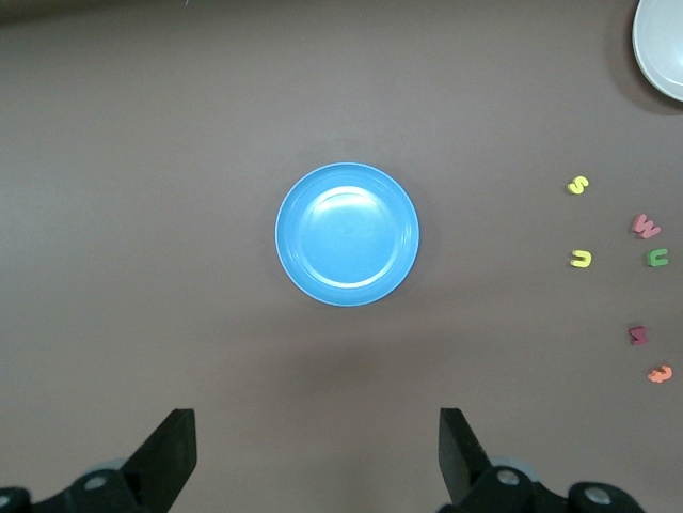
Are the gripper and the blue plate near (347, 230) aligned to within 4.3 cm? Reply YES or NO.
NO.

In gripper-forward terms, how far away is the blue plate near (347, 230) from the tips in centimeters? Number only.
42.8

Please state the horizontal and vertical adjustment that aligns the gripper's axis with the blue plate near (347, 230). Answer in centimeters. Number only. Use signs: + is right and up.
[1.3, 6.8]

